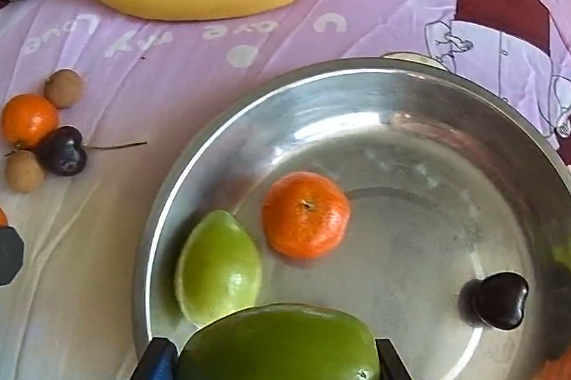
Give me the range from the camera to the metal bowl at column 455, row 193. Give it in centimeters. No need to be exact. 22
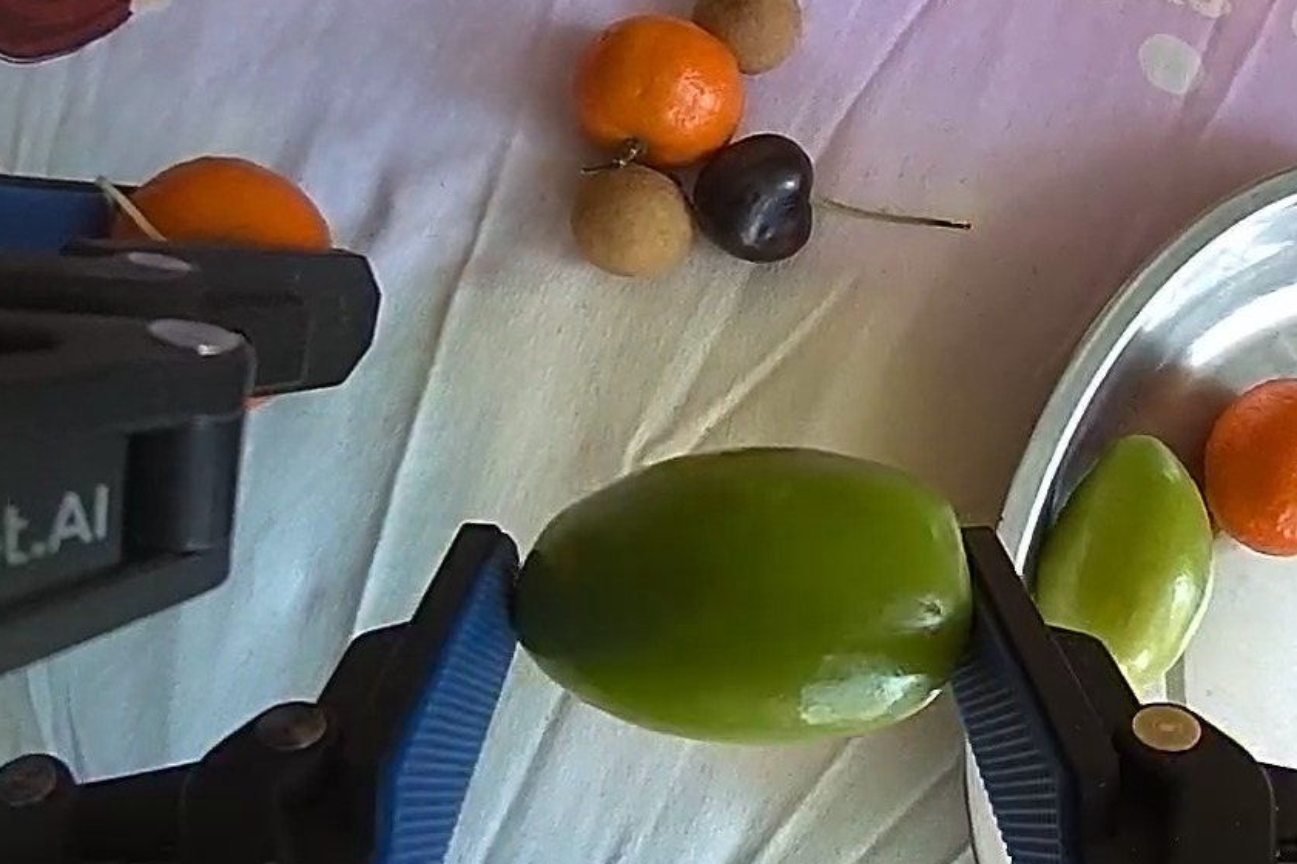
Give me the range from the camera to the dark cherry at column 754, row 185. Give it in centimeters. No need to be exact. 20
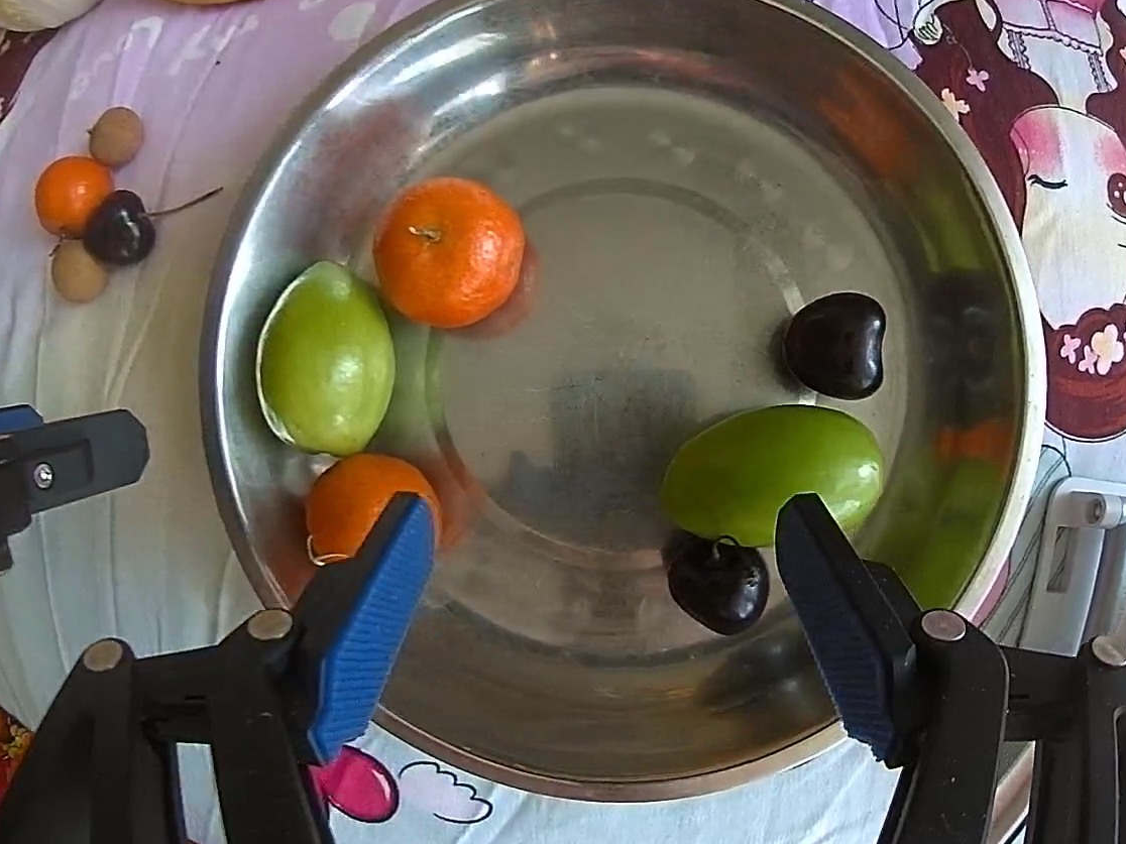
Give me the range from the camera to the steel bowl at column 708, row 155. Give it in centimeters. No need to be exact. 18
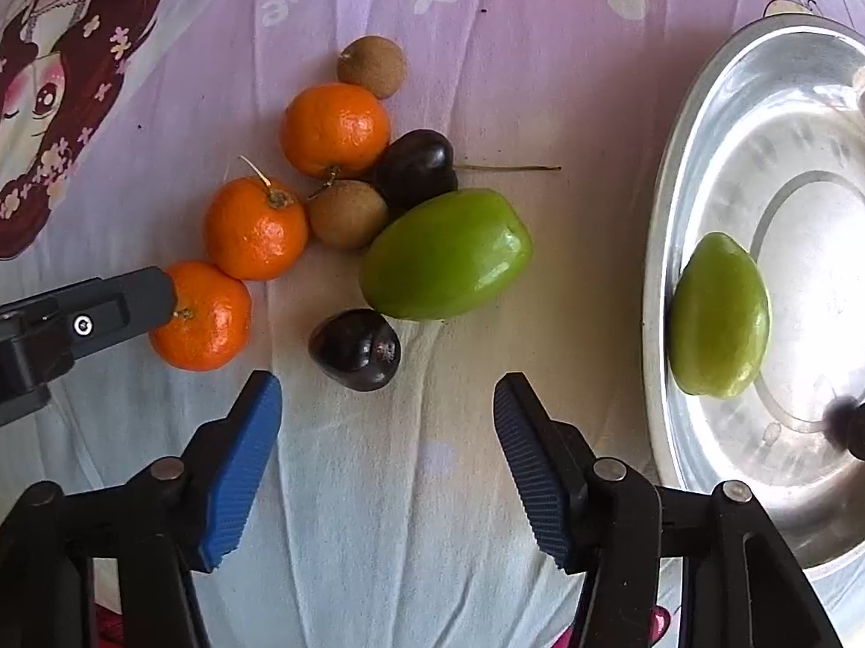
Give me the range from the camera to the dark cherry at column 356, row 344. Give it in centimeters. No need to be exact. 14
